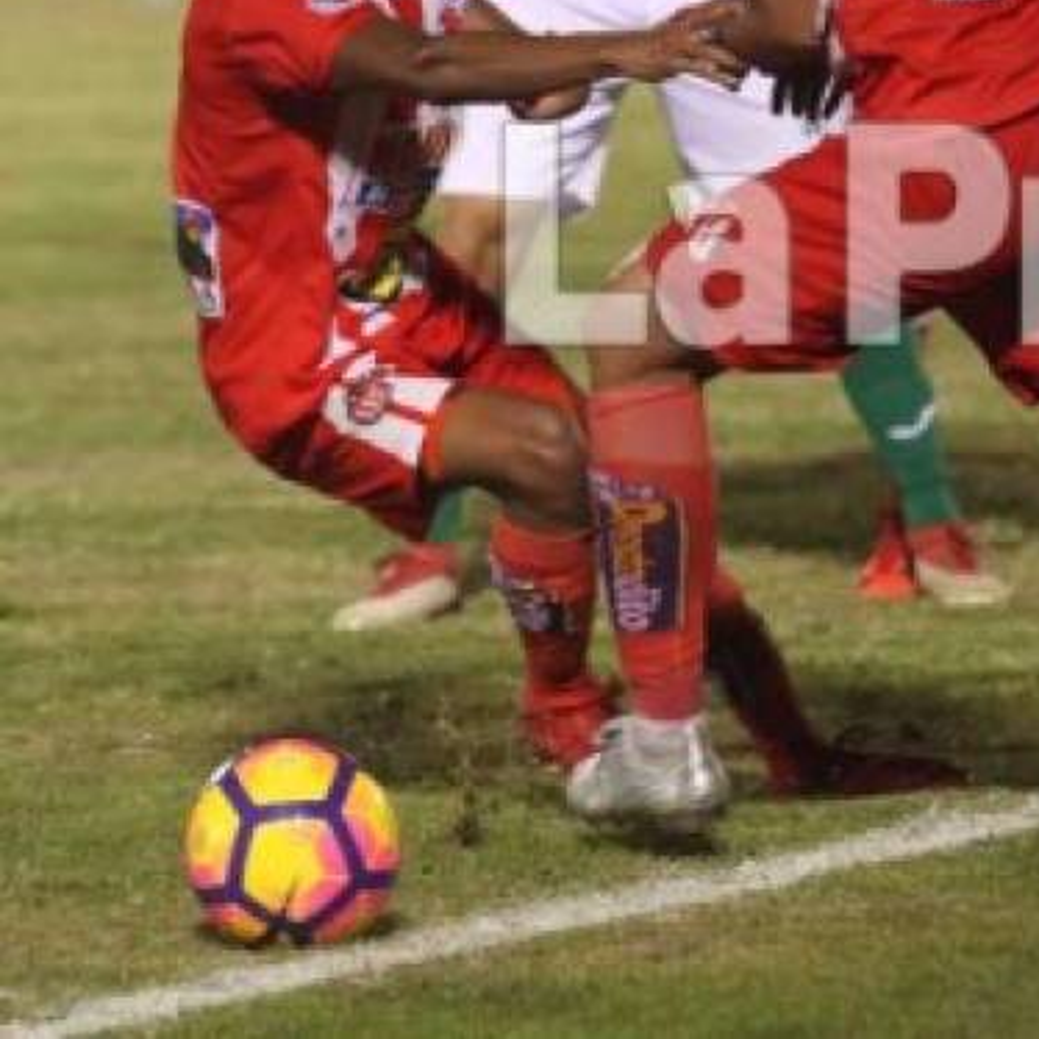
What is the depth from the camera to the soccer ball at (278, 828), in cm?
1219.5
